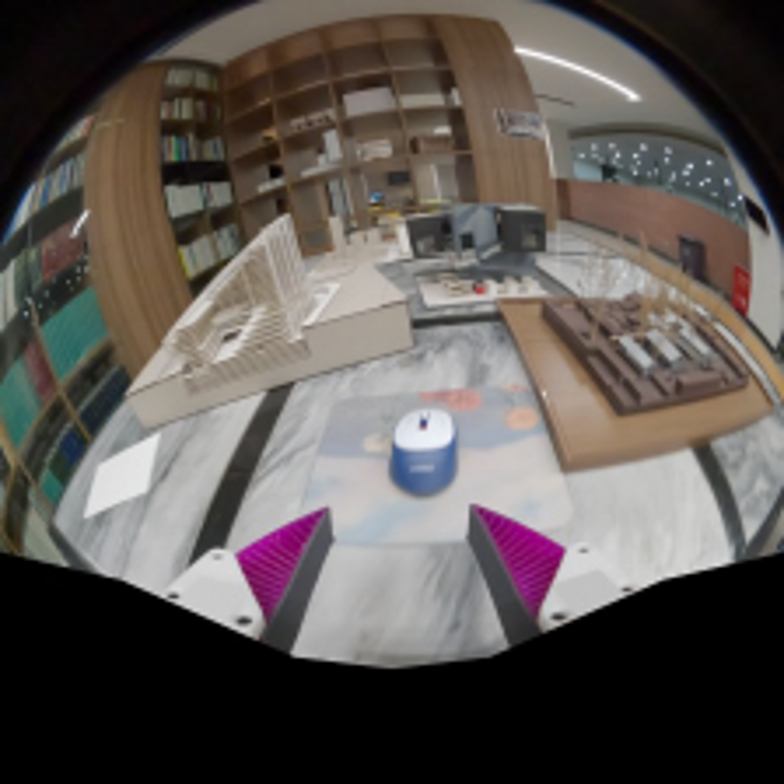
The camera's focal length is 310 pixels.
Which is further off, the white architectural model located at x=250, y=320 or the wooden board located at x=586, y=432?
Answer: white architectural model
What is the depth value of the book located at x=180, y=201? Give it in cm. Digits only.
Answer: 144.5
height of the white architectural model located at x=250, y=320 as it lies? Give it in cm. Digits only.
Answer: 22.9
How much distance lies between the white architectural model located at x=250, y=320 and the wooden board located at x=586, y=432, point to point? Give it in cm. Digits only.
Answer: 54.1
